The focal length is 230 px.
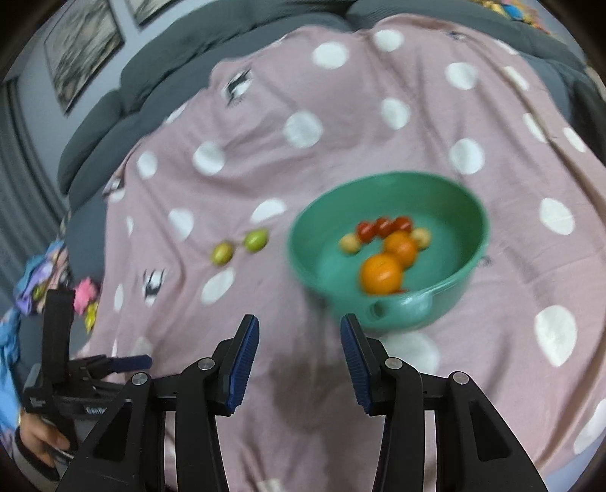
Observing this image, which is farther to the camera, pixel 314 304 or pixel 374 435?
pixel 314 304

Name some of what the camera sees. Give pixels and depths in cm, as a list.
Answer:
- blanket (341, 114): 38.1 cm
- green bowl (318, 265): 28.4 cm

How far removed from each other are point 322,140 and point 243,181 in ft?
0.574

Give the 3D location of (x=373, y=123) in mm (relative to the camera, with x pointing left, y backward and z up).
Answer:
(-141, -392, 270)

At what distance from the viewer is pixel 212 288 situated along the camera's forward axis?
379mm

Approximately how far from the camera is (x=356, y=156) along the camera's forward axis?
0.421m

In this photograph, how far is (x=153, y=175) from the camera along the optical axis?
45.1 cm

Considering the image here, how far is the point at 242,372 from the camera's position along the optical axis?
79mm

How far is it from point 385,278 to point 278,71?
1.406 feet

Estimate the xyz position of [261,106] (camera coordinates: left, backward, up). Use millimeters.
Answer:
(79, -376, 295)

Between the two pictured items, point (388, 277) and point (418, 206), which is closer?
point (388, 277)

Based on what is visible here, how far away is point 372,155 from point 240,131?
0.863ft

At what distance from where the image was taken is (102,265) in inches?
22.22

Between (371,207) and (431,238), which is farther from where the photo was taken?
(371,207)

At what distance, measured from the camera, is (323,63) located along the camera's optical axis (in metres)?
0.329

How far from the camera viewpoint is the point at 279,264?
0.346 meters

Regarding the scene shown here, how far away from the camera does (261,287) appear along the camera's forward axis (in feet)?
1.079

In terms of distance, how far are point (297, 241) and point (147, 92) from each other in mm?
800
